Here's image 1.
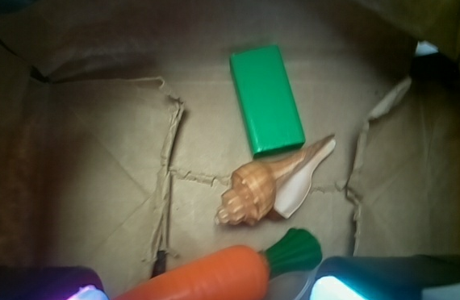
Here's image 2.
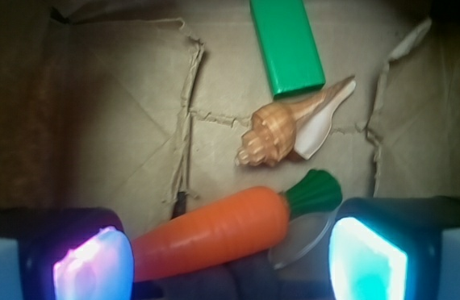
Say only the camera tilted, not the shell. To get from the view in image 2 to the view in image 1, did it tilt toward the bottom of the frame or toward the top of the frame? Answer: toward the top of the frame
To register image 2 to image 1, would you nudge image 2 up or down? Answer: down
